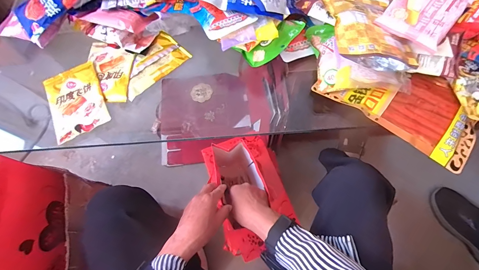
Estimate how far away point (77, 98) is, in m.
0.49
